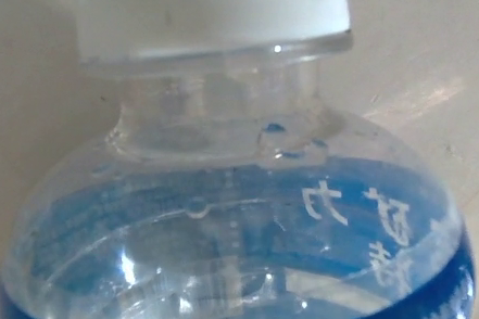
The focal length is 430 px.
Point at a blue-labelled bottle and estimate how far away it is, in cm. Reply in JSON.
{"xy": [237, 282], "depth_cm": 6.7}
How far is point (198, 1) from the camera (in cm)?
7.6
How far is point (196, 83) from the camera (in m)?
0.082
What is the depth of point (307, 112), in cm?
8.9
